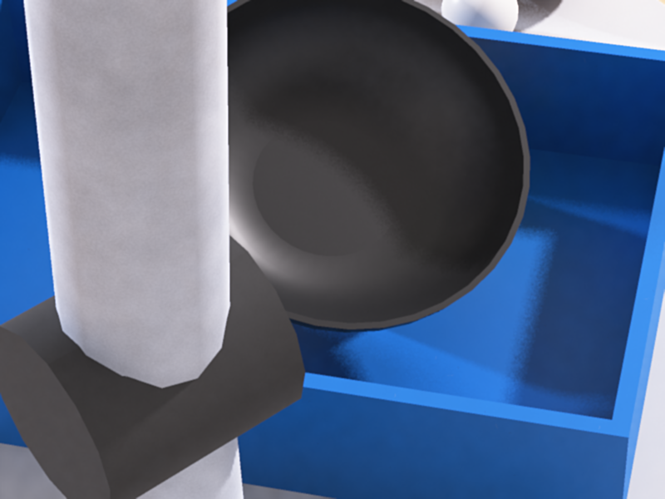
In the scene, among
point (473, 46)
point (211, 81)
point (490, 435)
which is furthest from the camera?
point (473, 46)

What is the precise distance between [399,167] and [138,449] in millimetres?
328

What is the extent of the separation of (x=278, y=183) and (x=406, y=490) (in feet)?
0.542

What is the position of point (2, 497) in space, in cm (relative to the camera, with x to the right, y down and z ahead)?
(-15.4, 11.6, 102.3)

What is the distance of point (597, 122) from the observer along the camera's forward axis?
1153 millimetres

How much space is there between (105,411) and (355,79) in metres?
0.351

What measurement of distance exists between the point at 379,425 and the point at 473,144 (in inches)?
6.63

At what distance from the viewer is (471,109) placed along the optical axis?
3.509ft

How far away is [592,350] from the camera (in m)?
1.072

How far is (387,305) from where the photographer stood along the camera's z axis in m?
1.029

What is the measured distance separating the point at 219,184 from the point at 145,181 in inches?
1.39

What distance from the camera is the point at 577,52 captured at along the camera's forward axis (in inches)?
44.23

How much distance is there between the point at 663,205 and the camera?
1039mm

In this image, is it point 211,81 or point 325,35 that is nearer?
point 211,81

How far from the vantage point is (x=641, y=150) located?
1159mm

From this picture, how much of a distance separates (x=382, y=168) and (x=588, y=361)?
13.7 centimetres

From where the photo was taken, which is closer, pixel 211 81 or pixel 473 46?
pixel 211 81

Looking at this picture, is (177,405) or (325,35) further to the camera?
(325,35)

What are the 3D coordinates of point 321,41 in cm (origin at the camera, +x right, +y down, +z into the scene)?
(-0.6, -10.2, 107.7)

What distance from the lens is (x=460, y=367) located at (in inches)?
42.01

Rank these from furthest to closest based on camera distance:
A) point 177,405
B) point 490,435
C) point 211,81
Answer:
point 490,435 → point 177,405 → point 211,81

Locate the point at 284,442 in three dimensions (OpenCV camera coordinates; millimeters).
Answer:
(-22, 88, 996)

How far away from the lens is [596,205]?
3.753ft
